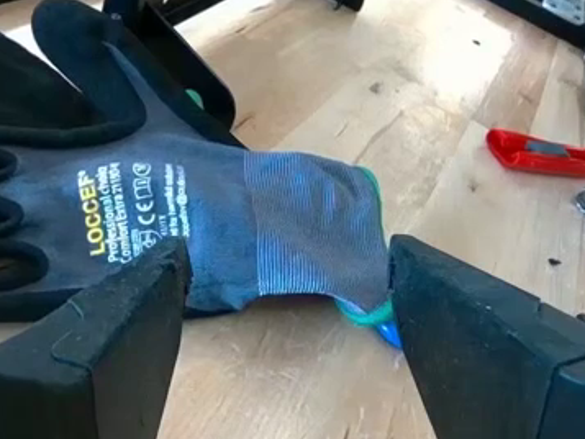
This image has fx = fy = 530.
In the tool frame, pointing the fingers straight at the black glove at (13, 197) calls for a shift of 9.5 cm to the left and 2.0 cm down.
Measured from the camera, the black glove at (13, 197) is 19.2 cm away.
